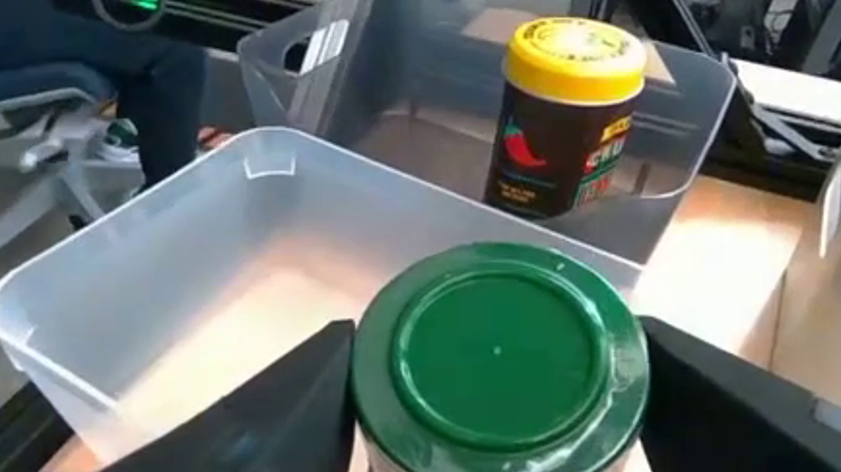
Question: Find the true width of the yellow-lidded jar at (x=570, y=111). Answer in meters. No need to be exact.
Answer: approx. 0.05m

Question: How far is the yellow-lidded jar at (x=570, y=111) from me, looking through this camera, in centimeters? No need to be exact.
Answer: approx. 22cm

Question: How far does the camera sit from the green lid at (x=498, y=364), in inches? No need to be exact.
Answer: approx. 4in

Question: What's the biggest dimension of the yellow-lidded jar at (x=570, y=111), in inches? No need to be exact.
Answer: approx. 3in

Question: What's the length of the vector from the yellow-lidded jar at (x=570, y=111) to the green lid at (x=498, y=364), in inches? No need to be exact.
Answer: approx. 6in

